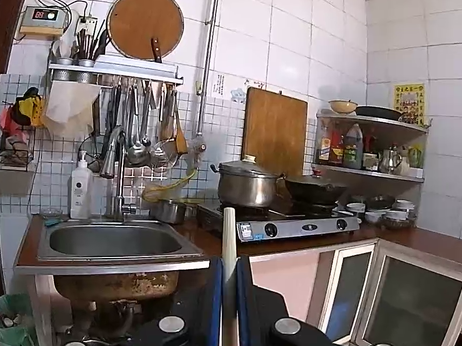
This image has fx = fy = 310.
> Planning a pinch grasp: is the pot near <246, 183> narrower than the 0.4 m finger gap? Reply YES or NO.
YES.
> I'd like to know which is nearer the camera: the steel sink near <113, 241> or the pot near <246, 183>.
The steel sink.
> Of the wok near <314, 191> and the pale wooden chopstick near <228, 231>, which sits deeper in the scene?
The wok.
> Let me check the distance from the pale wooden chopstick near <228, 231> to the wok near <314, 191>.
1.32 m.
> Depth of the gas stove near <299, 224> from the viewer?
1.23 m.
